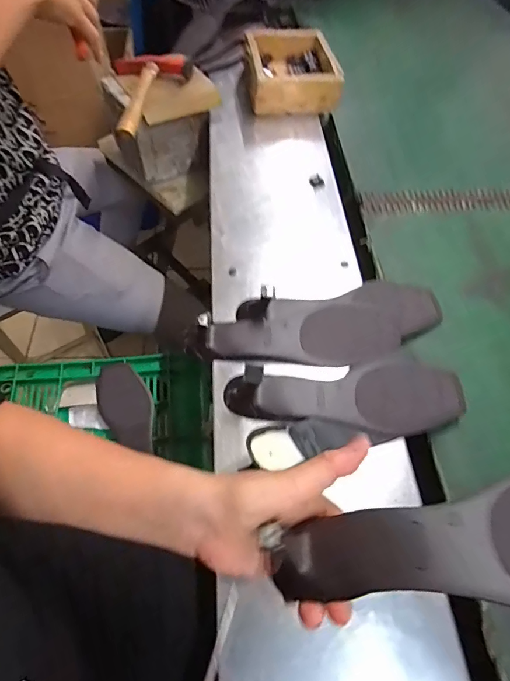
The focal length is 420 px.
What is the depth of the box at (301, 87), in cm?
78.6
